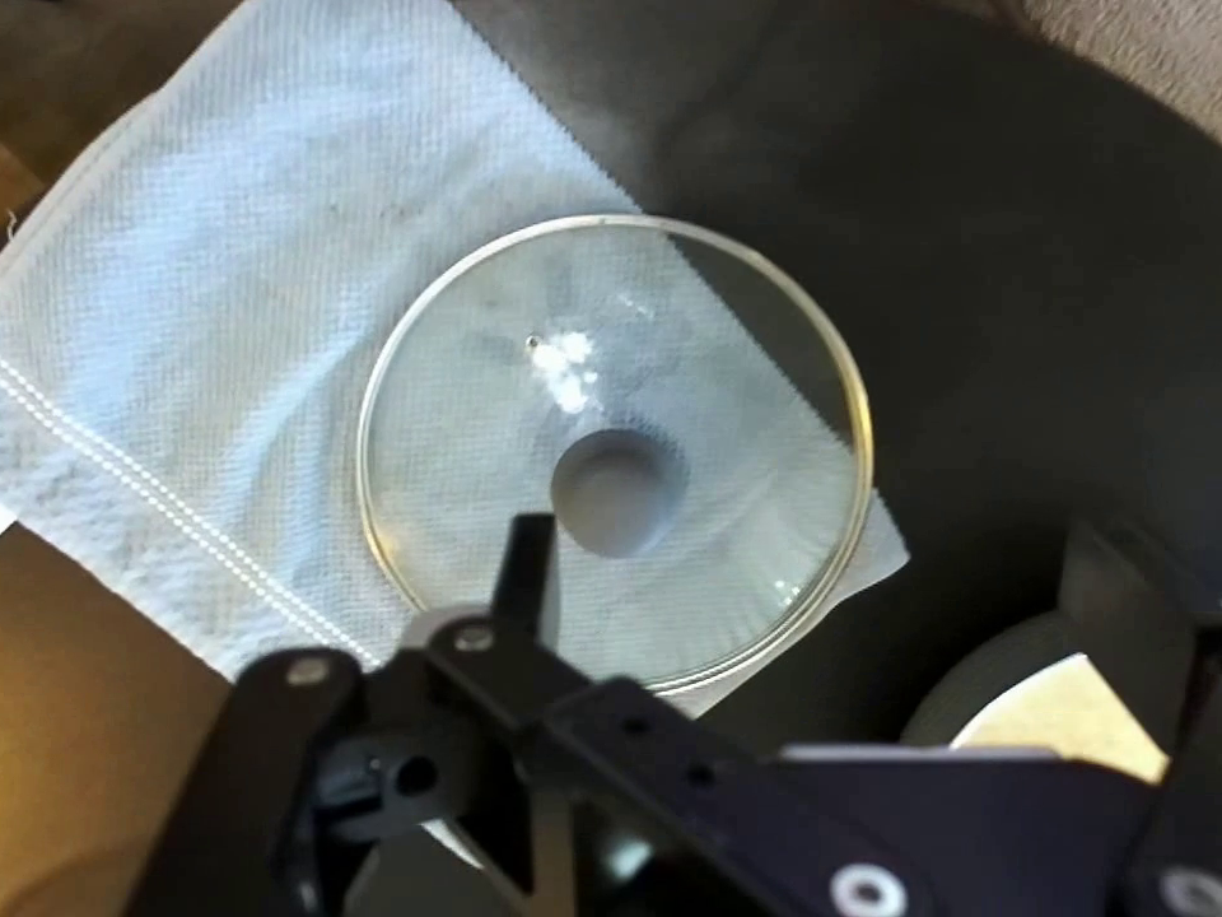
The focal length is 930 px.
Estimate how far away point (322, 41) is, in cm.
43.3
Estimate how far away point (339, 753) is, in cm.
10.0
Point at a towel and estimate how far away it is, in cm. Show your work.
Pixel: (134, 380)
Edges: (95, 574), (506, 68)
Size in the image = sqrt((506 - 95)^2 + (574 - 68)^2) = 652 px
Physical size ≈ 33.6 cm
Depth = focal length * physical size / size in the image = 930 * 33.6 / 652 = 47.9 cm
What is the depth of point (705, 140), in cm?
44.9
